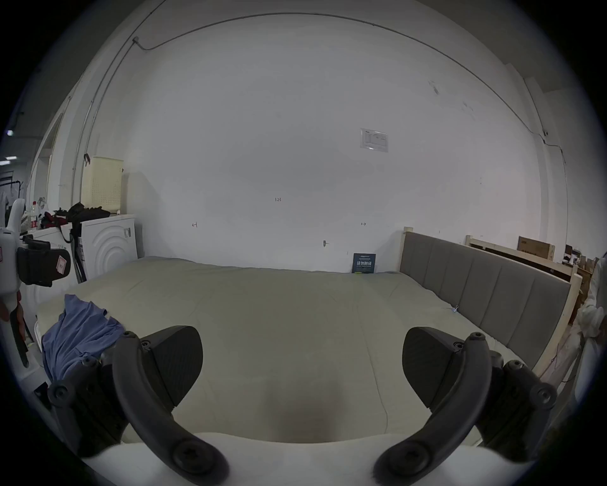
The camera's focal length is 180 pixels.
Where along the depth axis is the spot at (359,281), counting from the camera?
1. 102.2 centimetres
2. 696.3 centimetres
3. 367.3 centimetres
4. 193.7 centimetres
1.
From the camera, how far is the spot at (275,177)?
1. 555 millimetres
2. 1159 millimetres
2.
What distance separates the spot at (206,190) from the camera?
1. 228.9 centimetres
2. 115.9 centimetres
2.
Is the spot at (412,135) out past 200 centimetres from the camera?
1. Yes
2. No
2.
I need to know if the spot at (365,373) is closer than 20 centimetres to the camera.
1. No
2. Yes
1.
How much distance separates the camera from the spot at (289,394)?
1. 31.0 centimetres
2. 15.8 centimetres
1.
